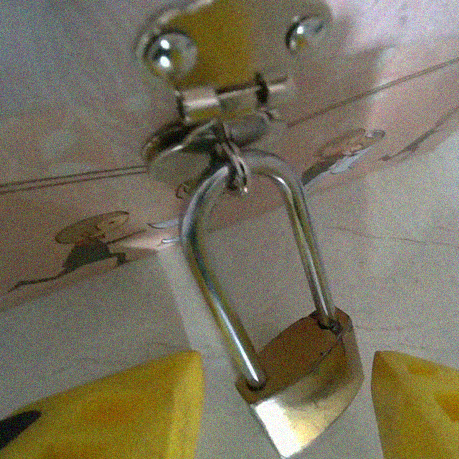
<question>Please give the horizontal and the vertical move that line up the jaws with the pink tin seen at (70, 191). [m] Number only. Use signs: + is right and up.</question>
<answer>-0.030, 0.055</answer>
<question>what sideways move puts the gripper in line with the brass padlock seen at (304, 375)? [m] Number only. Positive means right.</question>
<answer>0.003</answer>
